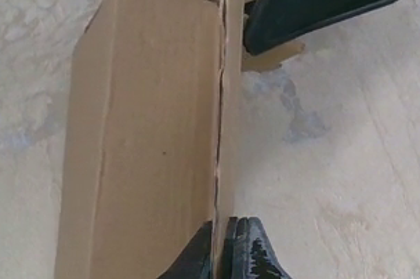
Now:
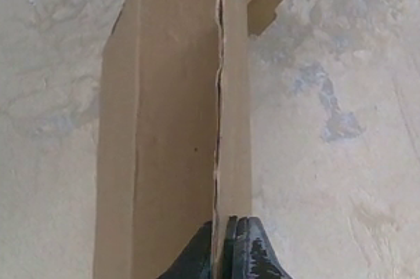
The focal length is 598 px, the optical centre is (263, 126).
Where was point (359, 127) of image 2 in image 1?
[324, 127]
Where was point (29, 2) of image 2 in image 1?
out of view
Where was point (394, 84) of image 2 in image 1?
[360, 81]
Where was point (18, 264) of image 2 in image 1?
out of view
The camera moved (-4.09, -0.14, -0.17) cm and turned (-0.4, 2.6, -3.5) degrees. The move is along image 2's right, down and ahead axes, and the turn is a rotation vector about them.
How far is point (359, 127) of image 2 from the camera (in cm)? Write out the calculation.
Match in image 1: (324, 127)
Lens distortion: small
With the camera's turn undone = (324, 127) rotated by (0.4, -2.6, 3.5) degrees = (297, 126)
Shift in x = 297 − 359 = -62 px
Pixels from centre = 297 − 263 = 34 px
Depth = (focal length × move right − pixels from centre × move ahead) ÷ shift = (598 × (-4.09) − 34 × (-0.17)) ÷ (-62) = (-2445.82 − (-5.78)) ÷ (-62) = -2440.04 ÷ (-62) = 39.4 cm
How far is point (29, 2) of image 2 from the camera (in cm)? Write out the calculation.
Match in image 1: out of view, so can't triangulate
Depth by eye ≈ 33.0 cm
